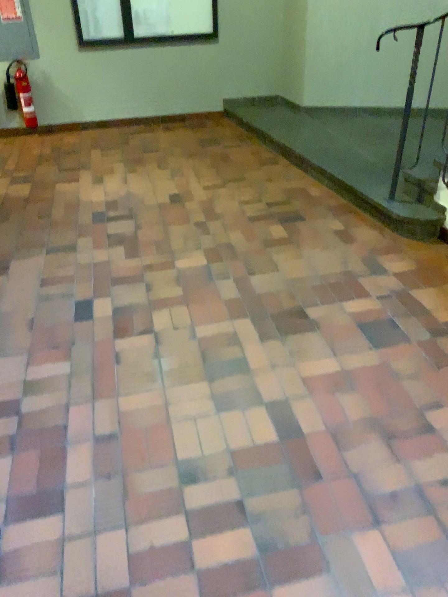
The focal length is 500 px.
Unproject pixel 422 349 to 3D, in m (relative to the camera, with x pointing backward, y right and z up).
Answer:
(-2.31, 0.93, -0.27)

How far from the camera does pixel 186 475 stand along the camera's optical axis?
178cm

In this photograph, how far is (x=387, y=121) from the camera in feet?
15.4

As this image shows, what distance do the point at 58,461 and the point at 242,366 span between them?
2.86 feet

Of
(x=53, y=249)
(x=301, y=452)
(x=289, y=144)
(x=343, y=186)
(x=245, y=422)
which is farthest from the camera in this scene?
(x=289, y=144)

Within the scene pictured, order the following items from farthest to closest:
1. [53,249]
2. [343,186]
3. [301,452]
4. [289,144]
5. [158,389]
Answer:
[289,144] → [343,186] → [53,249] → [158,389] → [301,452]

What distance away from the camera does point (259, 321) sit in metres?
2.54

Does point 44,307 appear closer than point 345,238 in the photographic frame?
Yes

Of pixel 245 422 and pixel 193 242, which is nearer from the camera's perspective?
pixel 245 422

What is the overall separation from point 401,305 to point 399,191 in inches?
44.4

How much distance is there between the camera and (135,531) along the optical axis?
1.61 metres

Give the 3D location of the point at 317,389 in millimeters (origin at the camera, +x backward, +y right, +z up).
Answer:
(-2131, 405, -419)

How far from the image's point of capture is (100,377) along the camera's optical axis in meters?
2.22

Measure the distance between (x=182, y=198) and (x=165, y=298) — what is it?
1371mm

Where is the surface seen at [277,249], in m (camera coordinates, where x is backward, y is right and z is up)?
(-3.16, 0.35, 0.27)

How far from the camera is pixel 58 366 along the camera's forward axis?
2293 mm

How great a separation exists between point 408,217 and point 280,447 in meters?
2.09

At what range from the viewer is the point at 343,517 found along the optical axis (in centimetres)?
164

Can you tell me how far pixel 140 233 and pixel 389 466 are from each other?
2.24 meters

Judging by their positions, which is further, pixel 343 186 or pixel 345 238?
pixel 343 186

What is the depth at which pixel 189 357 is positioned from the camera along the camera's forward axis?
2336 mm

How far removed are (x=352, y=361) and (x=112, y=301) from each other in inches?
51.8

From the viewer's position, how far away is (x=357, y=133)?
14.9ft
